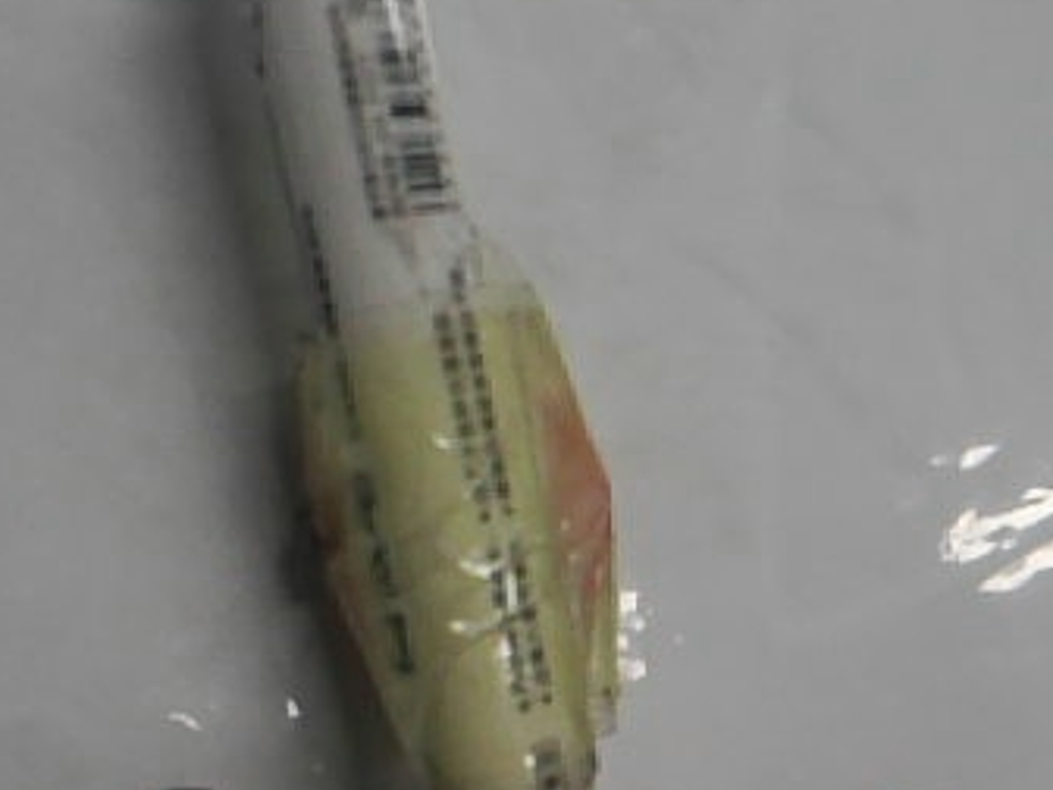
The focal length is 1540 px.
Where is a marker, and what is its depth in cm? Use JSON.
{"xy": [452, 468], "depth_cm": 13.4}
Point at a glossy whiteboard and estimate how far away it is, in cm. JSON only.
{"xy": [1023, 183], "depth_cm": 18.7}
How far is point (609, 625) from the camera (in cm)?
15.4
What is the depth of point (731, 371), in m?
0.172
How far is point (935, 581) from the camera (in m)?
0.181
